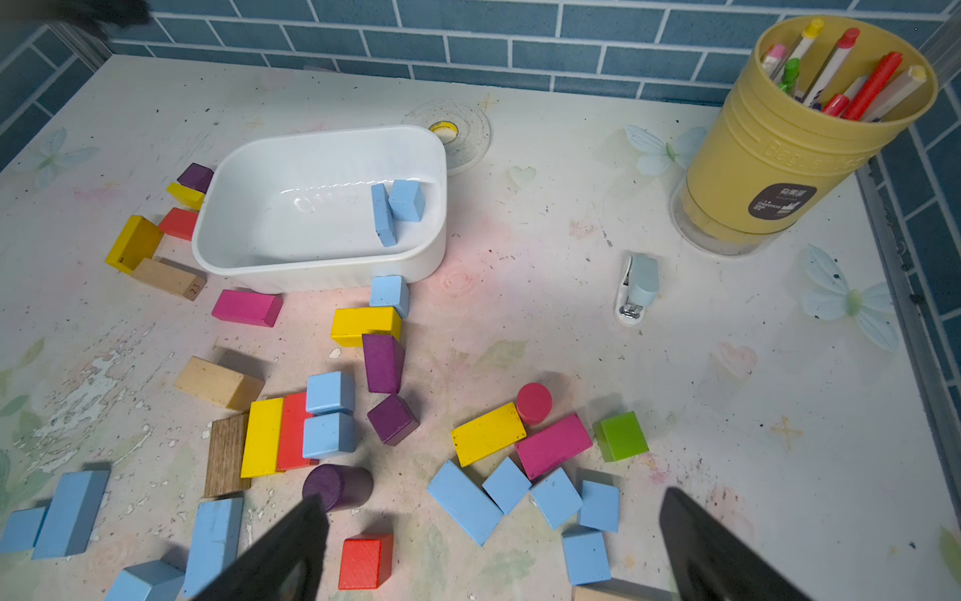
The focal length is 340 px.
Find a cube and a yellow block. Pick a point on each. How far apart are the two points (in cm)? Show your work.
Cube: pixel (558, 502), depth ~ 25.6 cm
Yellow block: pixel (495, 430), depth ~ 29.1 cm
Gap in the image plane ~ 6.0 cm
Depth gap = 29.1 - 25.6 = 3.5 cm
Distance = sqrt(gap in the image plane**2 + depth gap**2) = sqrt(6.0**2 + 3.5**2) = 6.9 cm
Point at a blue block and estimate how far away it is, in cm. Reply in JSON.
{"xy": [452, 489], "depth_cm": 27.4}
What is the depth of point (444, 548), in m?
0.272
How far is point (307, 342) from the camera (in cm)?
34.9
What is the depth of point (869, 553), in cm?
26.1
